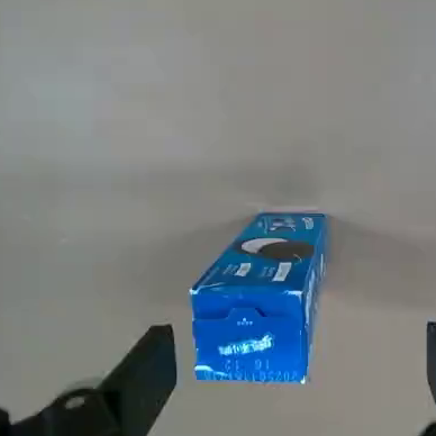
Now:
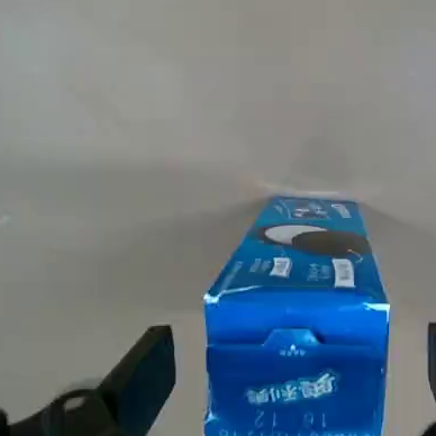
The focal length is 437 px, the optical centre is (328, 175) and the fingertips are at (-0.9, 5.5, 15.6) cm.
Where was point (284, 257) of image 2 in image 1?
[248, 263]
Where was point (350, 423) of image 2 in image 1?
[284, 365]
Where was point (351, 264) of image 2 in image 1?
[291, 265]
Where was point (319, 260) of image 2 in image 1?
[271, 263]
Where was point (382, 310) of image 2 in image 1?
[297, 295]
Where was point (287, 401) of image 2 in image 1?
[243, 353]
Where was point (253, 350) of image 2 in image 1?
[220, 321]
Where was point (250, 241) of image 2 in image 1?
[229, 251]
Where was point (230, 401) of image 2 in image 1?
[209, 354]
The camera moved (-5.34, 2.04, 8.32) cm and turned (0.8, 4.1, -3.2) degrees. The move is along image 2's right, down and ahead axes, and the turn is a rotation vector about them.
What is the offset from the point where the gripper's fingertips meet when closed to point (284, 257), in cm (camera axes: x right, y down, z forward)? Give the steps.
In image 1: (248, 263)
Lens distortion: small
Corrected for the turn = (248, 263) rotated by (-0.8, -4.1, 3.2) degrees = (210, 265)
Parallax in x = 210 - 284 = -74 px
Pixels from centre = 210 - 328 = -118 px
Depth = (focal length × move right - pixels from centre × move ahead) / parallax = (437 × (-5.34) - (-118) × 8.32) / (-74) = (-2333.58 - (-981.76)) / (-74) = -1351.82 / (-74) = 18.3 cm
Right of the camera = (x - centre x) × depth / focal length = (284 - 328) × 18.3 / 437 = -1.8 cm
Down from the camera = (y - centre y) × depth / focal length = (257 - 175) × 18.3 / 437 = 3.4 cm
From the fingertips = (right, down, depth) - fingertips = (-1.8, 3.4, 18.3) - (-0.9, 5.5, 15.6) = (-0.9, -2.1, 2.7) cm
Between the fingers? no
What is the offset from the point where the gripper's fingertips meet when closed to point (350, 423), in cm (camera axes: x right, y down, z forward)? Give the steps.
In image 1: (284, 365)
Lens distortion: small
Corrected for the turn = (284, 365) rotated by (-0.8, -4.1, 3.2) degrees = (241, 371)
Parallax in x = 241 - 350 = -109 px
Pixels from centre = 241 - 328 = -87 px
Depth = (focal length × move right - pixels from centre × move ahead) / parallax = (437 × (-5.34) - (-87) × 8.32) / (-109) = (-2333.58 - (-723.84)) / (-109) = -1609.74 / (-109) = 14.8 cm
Right of the camera = (x - centre x) × depth / focal length = (350 - 328) × 14.8 / 437 = 0.7 cm
Down from the camera = (y - centre y) × depth / focal length = (423 - 175) × 14.8 / 437 = 8.4 cm
From the fingertips = (right, down, depth) - fingertips = (0.7, 8.4, 14.8) - (-0.9, 5.5, 15.6) = (1.6, 2.9, -0.8) cm
Between the fingers? no
